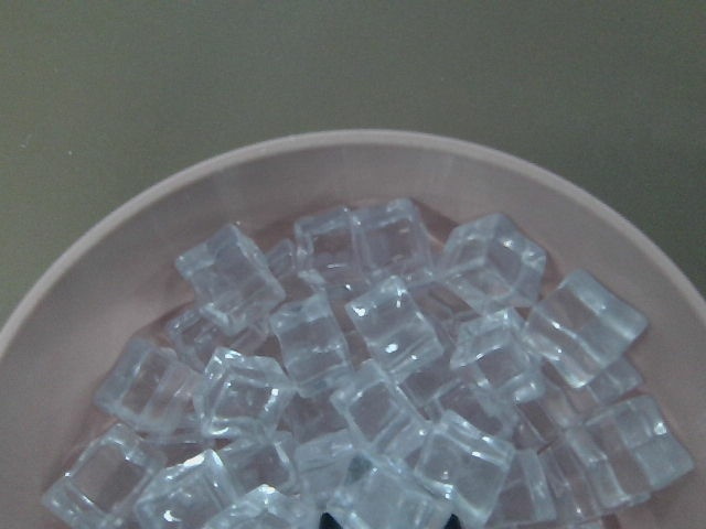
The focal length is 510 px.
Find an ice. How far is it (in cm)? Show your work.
Location: (94, 495)
Edges: (79, 457), (132, 505)
Size in pixels = sqrt((132 - 79)^2 + (505 - 457)^2) = 72 px
Real size: about 2.2 cm
Distance = focal length * real size / size in pixels = 510 * 2.2 / 72 = 15.6 cm
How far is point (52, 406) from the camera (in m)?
0.144
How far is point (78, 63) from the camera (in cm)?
22.0
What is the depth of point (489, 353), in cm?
15.7
